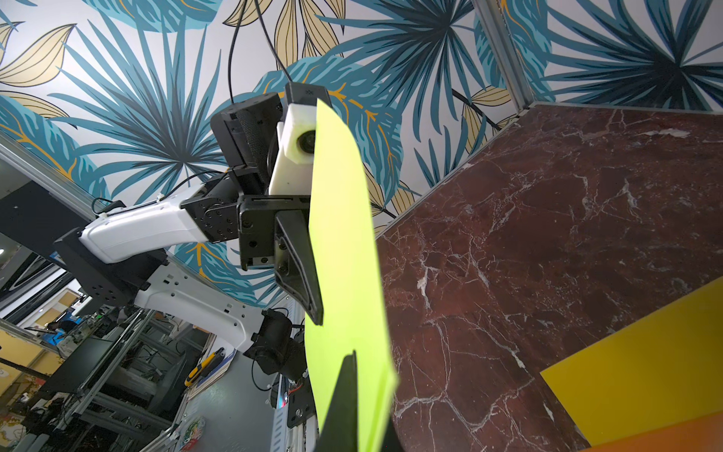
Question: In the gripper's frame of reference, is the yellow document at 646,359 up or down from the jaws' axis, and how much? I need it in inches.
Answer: Down by 5.3 inches.

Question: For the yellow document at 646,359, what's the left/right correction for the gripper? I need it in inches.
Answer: Right by 11.1 inches.

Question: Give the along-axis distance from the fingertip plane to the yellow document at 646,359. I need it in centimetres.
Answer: Approximately 10.5 centimetres.

